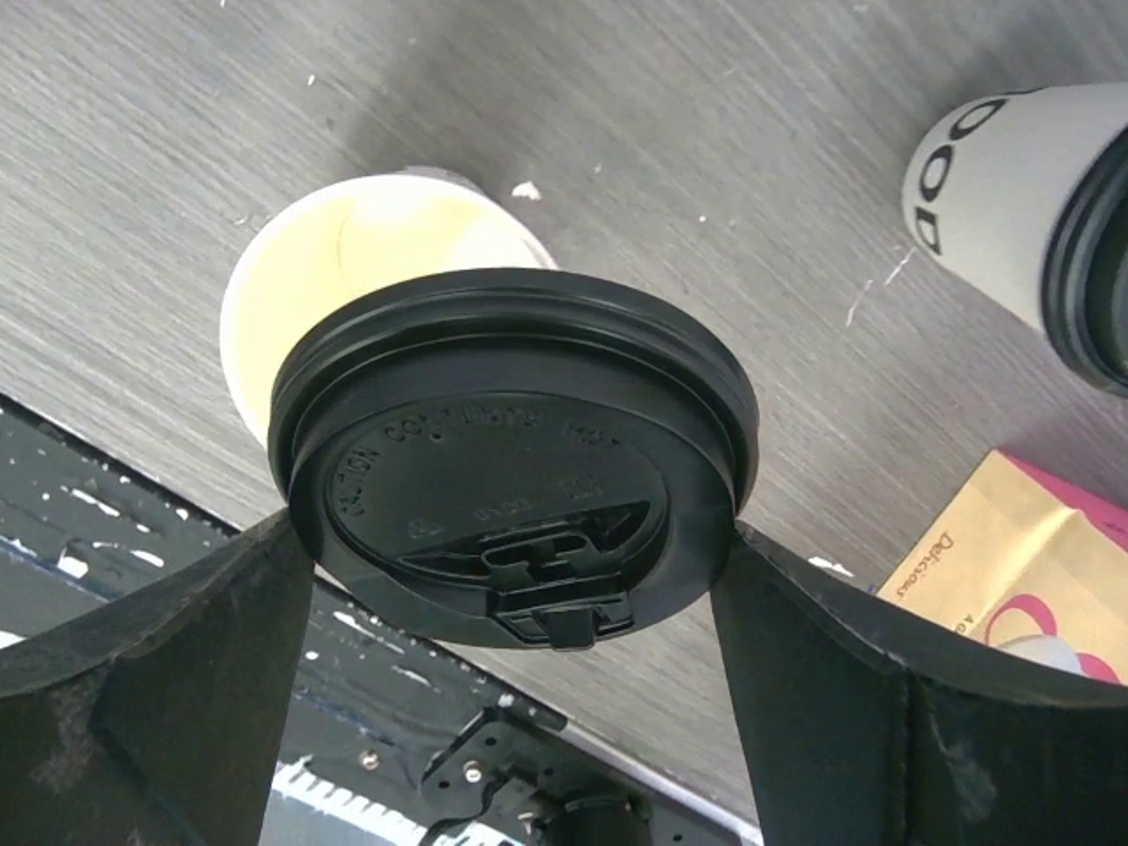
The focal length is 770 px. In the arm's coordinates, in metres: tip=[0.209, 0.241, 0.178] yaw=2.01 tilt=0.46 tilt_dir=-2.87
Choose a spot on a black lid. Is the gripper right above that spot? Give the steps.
Black lid: pixel (512, 445)
Going straight down, the gripper lands at: (511, 525)
Error right in the picture: about -0.001 m
Error up in the picture: about 0.028 m
Picture right, in the arm's axes = (cos(yaw), sin(yaw)) = (cos(2.01), sin(2.01)) = (-0.425, 0.905)
Picture up, in the arm's axes = (-sin(yaw), cos(yaw)) = (-0.905, -0.425)
Move = error right * picture right + error up * picture up = -0.001 * (-0.425, 0.905) + 0.028 * (-0.905, -0.425) = (-0.025, -0.013) m
Goal = tip + move = (0.209, 0.241) + (-0.025, -0.013) = (0.184, 0.228) m
Length of the move = sqrt((-0.025)^2 + (-0.013)^2) = 0.028 m
Lined up (within 0.02 m)? 0.028 >= 0.02, so no
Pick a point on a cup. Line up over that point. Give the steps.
Cup: pixel (1093, 192)
Going straight down, the gripper lands at: (511, 525)
Error right in the picture: about 0.149 m
Error up in the picture: about 0.055 m
Picture right, in the arm's axes = (cos(yaw), sin(yaw)) = (cos(2.01), sin(2.01)) = (-0.425, 0.905)
Picture up, in the arm's axes = (-sin(yaw), cos(yaw)) = (-0.905, -0.425)
Move = error right * picture right + error up * picture up = 0.149 * (-0.425, 0.905) + 0.055 * (-0.905, -0.425) = (-0.113, 0.111) m
Goal = tip + move = (0.209, 0.241) + (-0.113, 0.111) = (0.096, 0.352) m
Length of the move = sqrt((-0.113)^2 + 0.111^2) = 0.158 m
Lined up before the move (within 0.02 m)? 0.158 >= 0.02, so no
